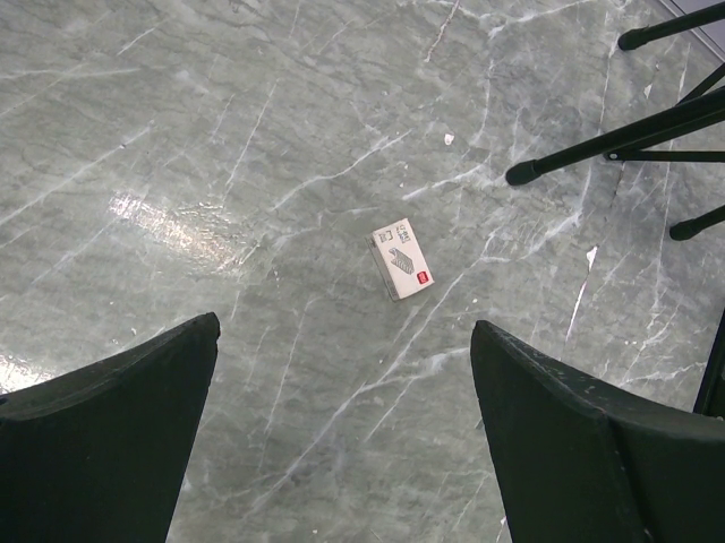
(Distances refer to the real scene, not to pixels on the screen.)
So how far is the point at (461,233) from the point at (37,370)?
Around 12.1 inches
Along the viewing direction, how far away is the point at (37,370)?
Around 10.2 inches
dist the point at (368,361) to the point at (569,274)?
Around 8.2 inches
